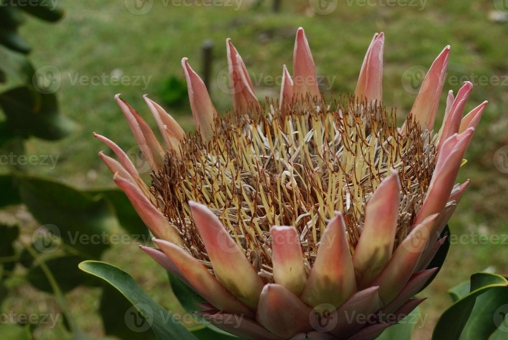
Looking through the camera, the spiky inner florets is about 0.29 m away.
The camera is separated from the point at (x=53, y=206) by 0.37 m.
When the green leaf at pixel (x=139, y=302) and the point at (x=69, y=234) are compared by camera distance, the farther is the point at (x=69, y=234).
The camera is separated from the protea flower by 0.27 m.
